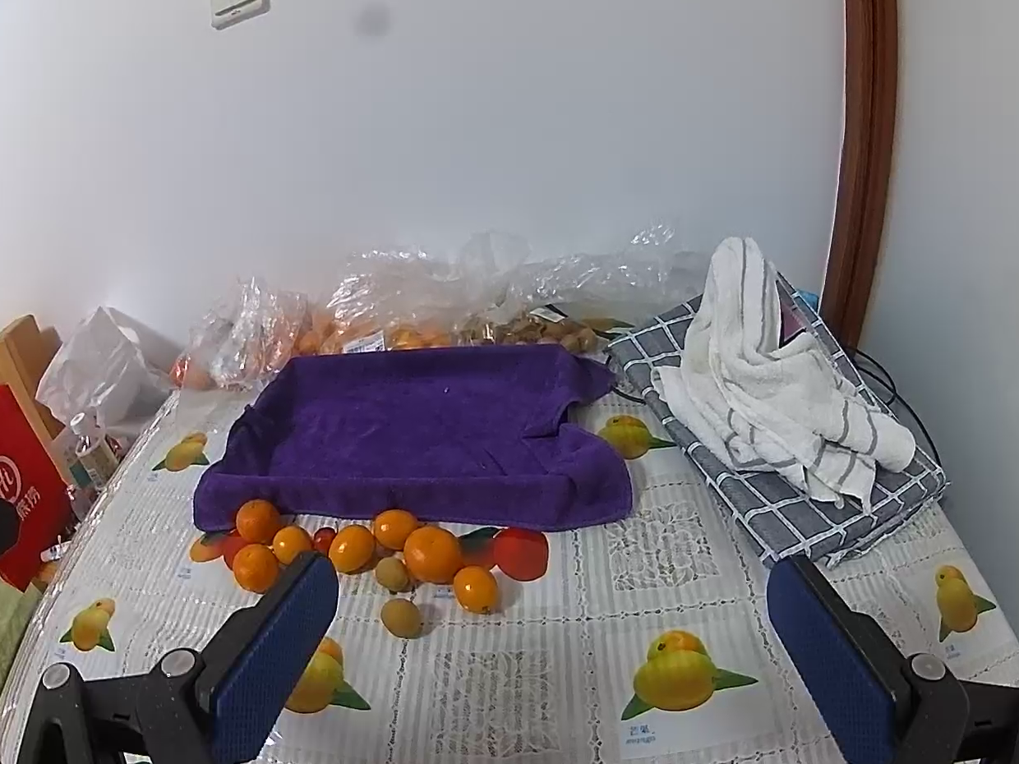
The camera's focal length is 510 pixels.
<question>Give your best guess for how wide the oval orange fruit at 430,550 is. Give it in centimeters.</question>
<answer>I'd put it at 4.2 cm.</answer>
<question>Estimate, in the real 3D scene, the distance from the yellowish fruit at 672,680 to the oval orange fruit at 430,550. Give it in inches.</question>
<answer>Roughly 7.3 in.</answer>
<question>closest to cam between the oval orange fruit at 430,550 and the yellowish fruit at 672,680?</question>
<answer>The yellowish fruit sits closer.</answer>
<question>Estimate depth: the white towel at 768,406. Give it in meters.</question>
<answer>Somewhere near 0.388 m.</answer>
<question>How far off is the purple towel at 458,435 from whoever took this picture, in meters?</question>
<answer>The depth is 0.475 m.</answer>
